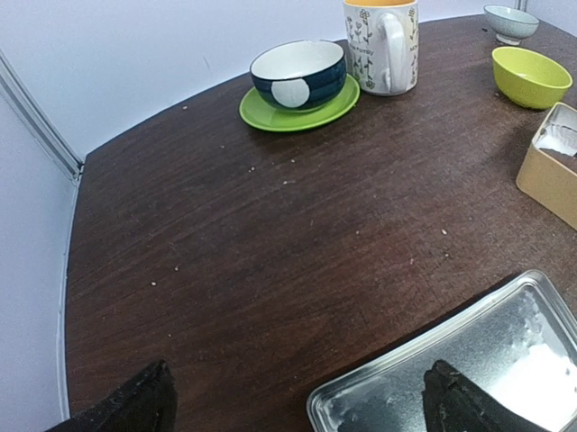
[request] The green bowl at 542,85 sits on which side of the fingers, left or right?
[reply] right
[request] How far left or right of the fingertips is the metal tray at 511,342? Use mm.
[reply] right: 145 millimetres
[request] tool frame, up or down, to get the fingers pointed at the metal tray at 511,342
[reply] down
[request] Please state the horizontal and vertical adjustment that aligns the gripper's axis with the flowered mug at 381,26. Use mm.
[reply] right: 87 millimetres and up: 169 millimetres
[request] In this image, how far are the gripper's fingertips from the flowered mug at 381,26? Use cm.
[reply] 32.7 centimetres
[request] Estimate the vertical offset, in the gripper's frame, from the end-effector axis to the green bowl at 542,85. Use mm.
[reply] up: 131 millimetres
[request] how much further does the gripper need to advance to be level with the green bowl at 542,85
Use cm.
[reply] 22.2 centimetres
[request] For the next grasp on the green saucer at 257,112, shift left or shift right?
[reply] left
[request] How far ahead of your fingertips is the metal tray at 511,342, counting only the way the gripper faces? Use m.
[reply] 0.051 metres
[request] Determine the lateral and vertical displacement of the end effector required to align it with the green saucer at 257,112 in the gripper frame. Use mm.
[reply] left: 52 millimetres and up: 67 millimetres
